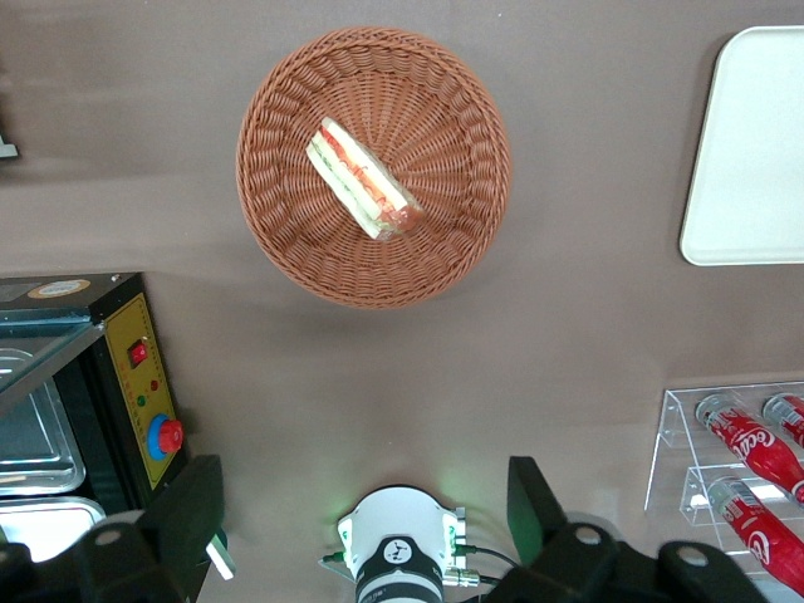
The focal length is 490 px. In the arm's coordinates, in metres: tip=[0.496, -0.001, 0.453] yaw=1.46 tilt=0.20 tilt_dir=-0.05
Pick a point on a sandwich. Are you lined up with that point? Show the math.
Sandwich: at (364, 182)
Where the gripper would land: (385, 239)
Gap right in the picture ≈ -0.019 m
Gap up in the picture ≈ 0.051 m
Picture right, in the arm's axes = (cos(yaw), sin(yaw)) = (cos(1.46), sin(1.46)) = (0.111, 0.994)
Picture up, in the arm's axes = (-sin(yaw), cos(yaw)) = (-0.994, 0.111)
Move = gap right × picture right + gap up × picture up = -0.019 × (0.111, 0.994) + 0.051 × (-0.994, 0.111) = (-0.053, -0.013) m
New position = tip + move = (0.496, -0.001) + (-0.053, -0.013) = (0.443, -0.014) m
Distance to move = √((-0.053)² + (-0.013)²) = 0.055 m
Lined up (within 0.02 m)? 0.055 ≥ 0.02, so no
